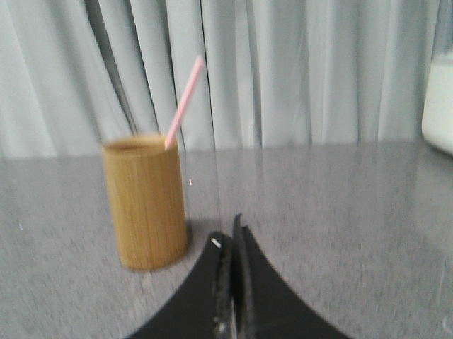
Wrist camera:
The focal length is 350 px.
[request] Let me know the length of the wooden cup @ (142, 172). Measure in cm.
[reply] It's 15.3 centimetres long.
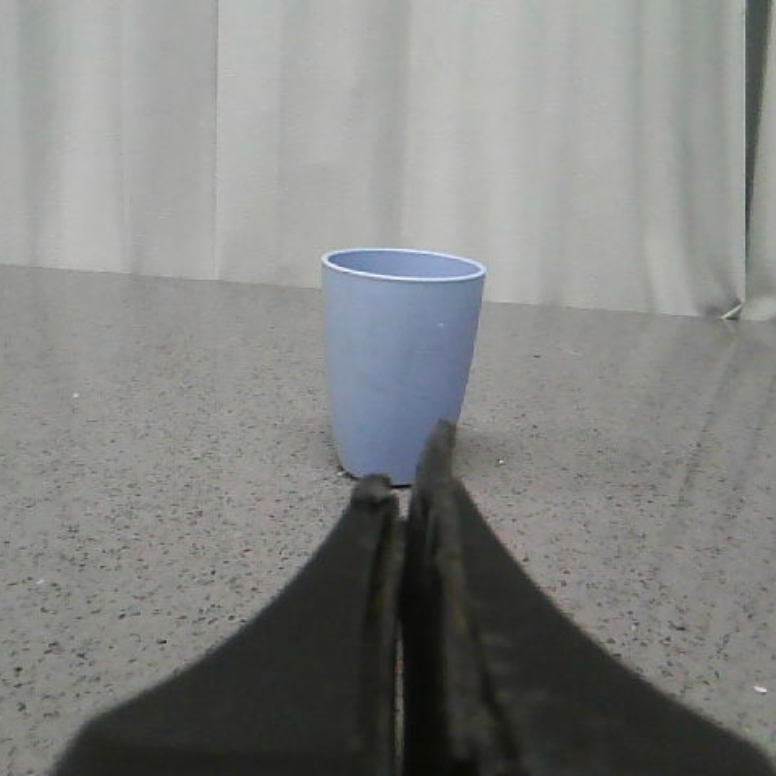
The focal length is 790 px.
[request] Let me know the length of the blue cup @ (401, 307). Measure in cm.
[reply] It's 12.1 centimetres long.
